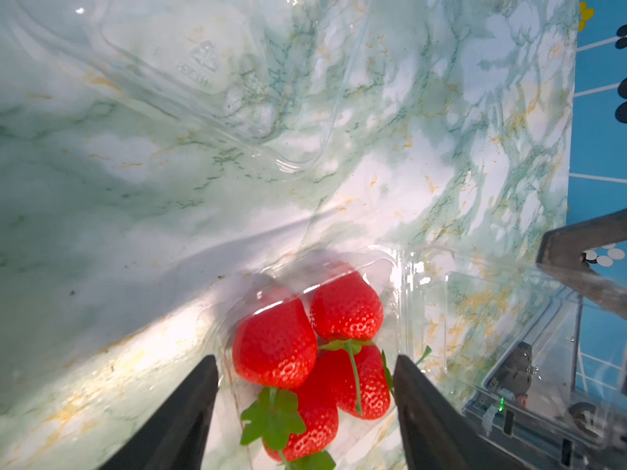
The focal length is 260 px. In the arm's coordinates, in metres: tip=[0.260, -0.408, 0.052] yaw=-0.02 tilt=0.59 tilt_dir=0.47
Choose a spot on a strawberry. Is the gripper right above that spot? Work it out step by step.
Strawberry: at (347, 314)
Where the gripper would land: (282, 347)
Offset right in the picture ≈ 0.035 m
Offset up in the picture ≈ 0.003 m
Picture right, in the arm's axes = (cos(yaw), sin(yaw)) = (cos(-0.02), sin(-0.02)) = (1.000, -0.020)
Picture up, in the arm's axes = (-sin(yaw), cos(yaw)) = (0.020, 1.000)
Move = offset right * picture right + offset up * picture up = 0.035 * (1.000, -0.020) + 0.003 * (0.020, 1.000) = (0.035, 0.002) m
Goal = tip + move = (0.260, -0.408) + (0.035, 0.002) = (0.295, -0.406) m
Distance to move = sqrt(0.035^2 + 0.002^2) = 0.035 m
Lined up (within 0.02 m)? 0.035 >= 0.02, so no
